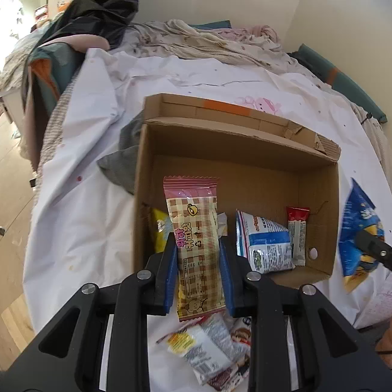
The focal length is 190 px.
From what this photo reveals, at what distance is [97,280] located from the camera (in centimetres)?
22.5

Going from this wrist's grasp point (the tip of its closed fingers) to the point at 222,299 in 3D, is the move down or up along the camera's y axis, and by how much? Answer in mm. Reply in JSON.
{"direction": "down", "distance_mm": 37}

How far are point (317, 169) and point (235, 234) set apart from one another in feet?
0.592

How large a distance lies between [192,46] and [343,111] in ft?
2.469

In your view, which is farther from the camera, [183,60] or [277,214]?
[183,60]

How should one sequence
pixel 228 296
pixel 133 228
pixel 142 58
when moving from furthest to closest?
1. pixel 142 58
2. pixel 133 228
3. pixel 228 296

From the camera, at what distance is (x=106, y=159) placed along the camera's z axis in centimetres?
28.5

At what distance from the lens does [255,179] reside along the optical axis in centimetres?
30.3

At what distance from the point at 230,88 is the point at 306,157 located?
1.414 ft

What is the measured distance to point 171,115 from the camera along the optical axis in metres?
0.337

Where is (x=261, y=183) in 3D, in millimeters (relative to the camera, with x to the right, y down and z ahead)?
(111, -22, 304)

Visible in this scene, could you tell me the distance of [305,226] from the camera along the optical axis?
281mm

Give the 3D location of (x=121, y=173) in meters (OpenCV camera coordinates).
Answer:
(-0.118, -0.035, 0.279)

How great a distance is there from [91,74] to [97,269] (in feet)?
1.405

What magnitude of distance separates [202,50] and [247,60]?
0.208 m

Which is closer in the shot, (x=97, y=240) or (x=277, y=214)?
(x=97, y=240)

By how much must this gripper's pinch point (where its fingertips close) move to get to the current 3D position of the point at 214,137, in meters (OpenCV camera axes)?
(0.020, -0.100, 0.075)

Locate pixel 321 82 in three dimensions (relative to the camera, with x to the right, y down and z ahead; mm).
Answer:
(746, -675, 763)

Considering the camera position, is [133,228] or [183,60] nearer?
[133,228]

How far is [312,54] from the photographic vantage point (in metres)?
0.889

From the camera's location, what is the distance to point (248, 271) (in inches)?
3.25

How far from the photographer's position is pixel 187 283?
104 millimetres

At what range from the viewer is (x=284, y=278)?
0.762 ft

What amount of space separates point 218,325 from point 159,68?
719mm

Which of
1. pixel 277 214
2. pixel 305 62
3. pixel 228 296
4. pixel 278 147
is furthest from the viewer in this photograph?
pixel 305 62

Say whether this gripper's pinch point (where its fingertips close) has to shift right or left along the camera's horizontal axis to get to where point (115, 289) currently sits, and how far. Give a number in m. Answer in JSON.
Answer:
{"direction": "left", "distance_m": 0.039}

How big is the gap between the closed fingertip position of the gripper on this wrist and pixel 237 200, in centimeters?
17.7
